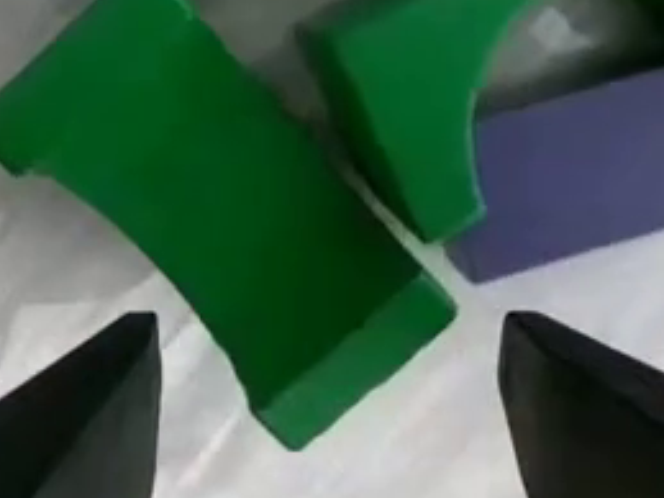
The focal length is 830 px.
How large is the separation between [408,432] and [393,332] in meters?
0.047

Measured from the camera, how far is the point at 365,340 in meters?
0.117

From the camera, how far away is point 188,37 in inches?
4.12

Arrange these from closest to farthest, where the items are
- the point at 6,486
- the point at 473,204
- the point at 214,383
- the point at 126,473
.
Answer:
the point at 6,486, the point at 126,473, the point at 473,204, the point at 214,383

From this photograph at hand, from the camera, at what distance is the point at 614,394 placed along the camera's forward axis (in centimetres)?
8.3

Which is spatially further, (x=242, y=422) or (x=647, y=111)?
(x=242, y=422)

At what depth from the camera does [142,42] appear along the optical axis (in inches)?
4.09

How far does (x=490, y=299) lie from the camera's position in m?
0.153

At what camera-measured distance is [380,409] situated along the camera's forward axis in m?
0.156

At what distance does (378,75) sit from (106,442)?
0.182ft

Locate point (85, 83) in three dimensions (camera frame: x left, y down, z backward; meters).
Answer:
(0.032, -0.021, -0.104)

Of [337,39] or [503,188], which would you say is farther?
[503,188]

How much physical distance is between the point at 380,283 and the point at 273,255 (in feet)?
0.051

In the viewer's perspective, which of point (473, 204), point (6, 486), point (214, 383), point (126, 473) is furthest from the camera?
point (214, 383)

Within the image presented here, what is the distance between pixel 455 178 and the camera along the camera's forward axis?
111mm

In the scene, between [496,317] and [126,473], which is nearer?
[126,473]

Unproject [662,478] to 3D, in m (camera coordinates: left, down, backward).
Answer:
(-0.028, 0.019, -0.074)

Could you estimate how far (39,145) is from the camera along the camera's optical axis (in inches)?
4.15

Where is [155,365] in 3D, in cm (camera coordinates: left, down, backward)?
(2.1, 1.4, -9.9)

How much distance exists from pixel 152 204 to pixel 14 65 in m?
0.037

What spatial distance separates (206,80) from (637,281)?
0.300 ft

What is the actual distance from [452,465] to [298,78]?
79 millimetres

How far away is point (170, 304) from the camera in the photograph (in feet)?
0.468
